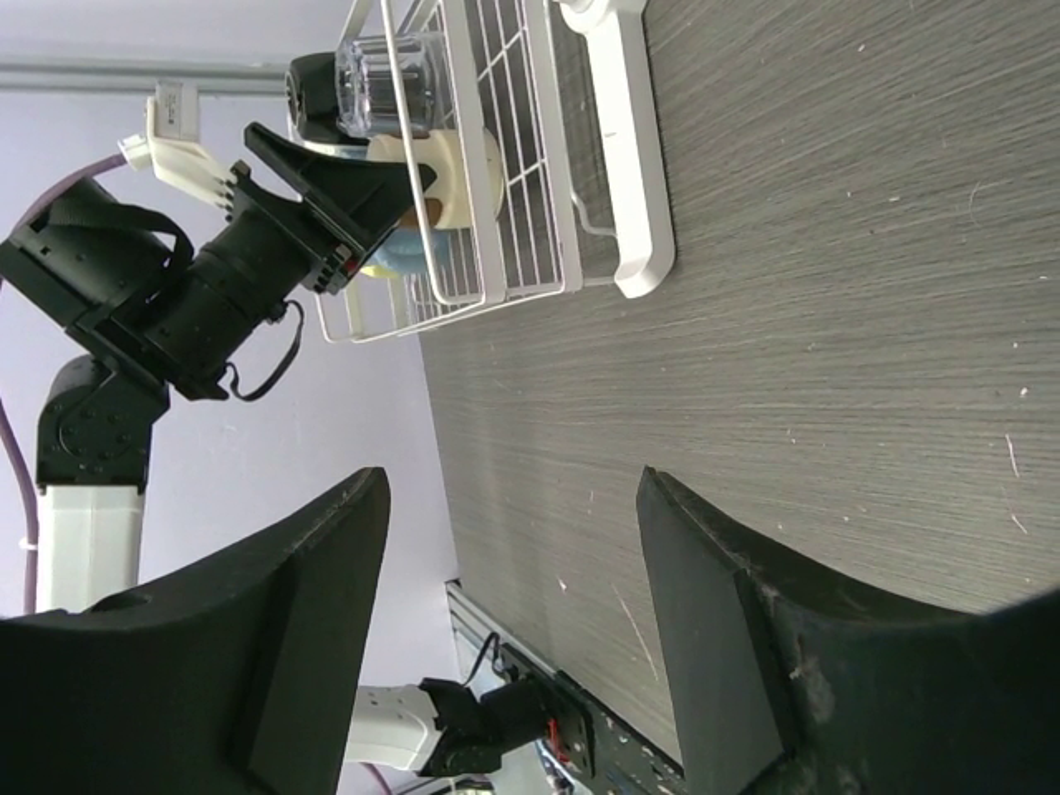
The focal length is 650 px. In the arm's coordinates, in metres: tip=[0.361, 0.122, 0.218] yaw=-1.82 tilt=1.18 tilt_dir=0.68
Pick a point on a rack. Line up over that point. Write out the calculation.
Rack: pixel (517, 255)
Spot straight below the gripper: (1012, 380)
Offset right in the picture ≈ -0.390 m
Offset up in the picture ≈ 0.025 m
Picture right, in the arm's axes = (cos(yaw), sin(yaw)) = (cos(-1.82), sin(-1.82)) = (-0.247, -0.969)
Picture up, in the arm's axes = (-sin(yaw), cos(yaw)) = (0.969, -0.247)
Move = offset right × picture right + offset up × picture up = -0.390 × (-0.247, -0.969) + 0.025 × (0.969, -0.247) = (0.121, 0.372) m
New position = tip + move = (0.361, 0.122) + (0.121, 0.372) = (0.482, 0.494) m
Length of the move = √(0.121² + 0.372²) = 0.391 m
Lined up before the move (within 0.02 m)? 0.391 ≥ 0.02, so no
